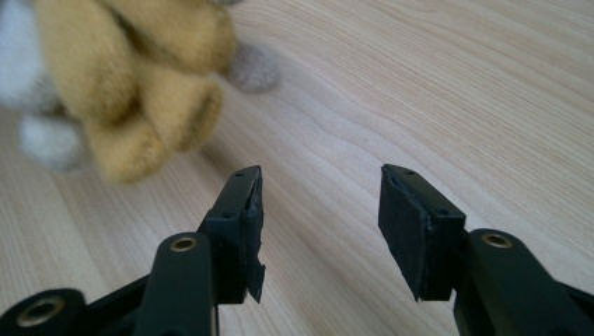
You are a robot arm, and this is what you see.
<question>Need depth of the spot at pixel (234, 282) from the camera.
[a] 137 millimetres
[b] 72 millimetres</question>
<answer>b</answer>
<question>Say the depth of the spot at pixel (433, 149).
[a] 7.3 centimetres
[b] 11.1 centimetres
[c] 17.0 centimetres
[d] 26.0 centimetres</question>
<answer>c</answer>
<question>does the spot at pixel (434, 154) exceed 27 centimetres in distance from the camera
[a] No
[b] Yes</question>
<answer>a</answer>
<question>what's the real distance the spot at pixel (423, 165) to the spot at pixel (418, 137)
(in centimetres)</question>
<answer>1.8 centimetres</answer>
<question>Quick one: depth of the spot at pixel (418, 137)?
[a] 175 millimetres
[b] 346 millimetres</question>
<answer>a</answer>
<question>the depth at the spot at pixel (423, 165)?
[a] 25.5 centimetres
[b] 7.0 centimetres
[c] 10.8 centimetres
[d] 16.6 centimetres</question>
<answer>d</answer>
